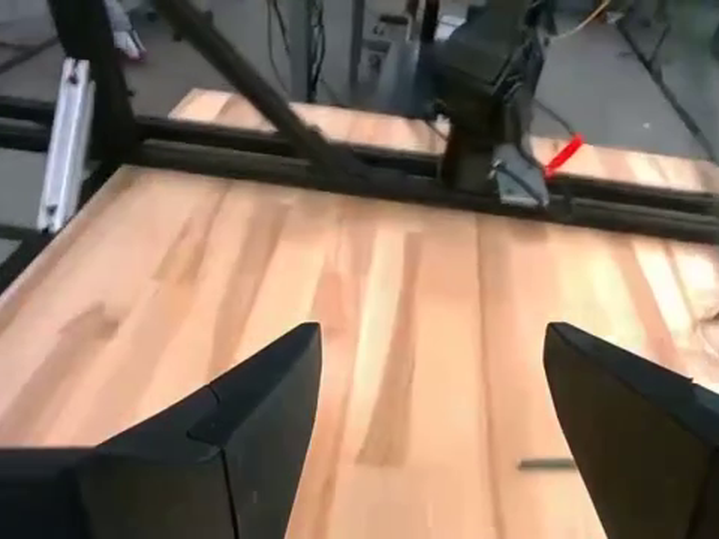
Q: How far is the surface at <220, 228> from me, looking through this camera (mm)? Answer in a sentence.
A: From the lens, the surface at <220, 228> is about 462 mm away.
Q: What is the depth value of the surface at <393, 279> (mm)? Answer in a sentence.
A: The distance from the camera to the surface at <393, 279> comes out to 428 mm.
Q: What's the as-the-crow-flies distance from the surface at <291, 466> to the surface at <400, 125> (mm)? Answer in a sentence.
A: The surface at <400, 125> lies at a distance from the surface at <291, 466> of about 593 mm.
Q: Which of these two is further from the camera: the surface at <400, 125>, the surface at <291, 466>? Answer in a sentence.
A: Ranking the surface at <400, 125> and the surface at <291, 466> by depth, the farther comes out as the surface at <400, 125>.
Q: Estimate how far from the lens the surface at <465, 410> is. In mm, please. Answer in a sentence.
A: The z-distance from the camera to the surface at <465, 410> is 338 mm.
Q: What distance is the surface at <252, 334> from the camera at (mm)? Answer in a sentence.
A: The estimated depth of the surface at <252, 334> from the camera is 376 mm.
Q: If you stretched a string from the surface at <252, 334> straight to the surface at <393, 279>, how long would it be (mm)? Answer in a sentence.
A: The vector from the surface at <252, 334> to the surface at <393, 279> has a length of 129 mm.
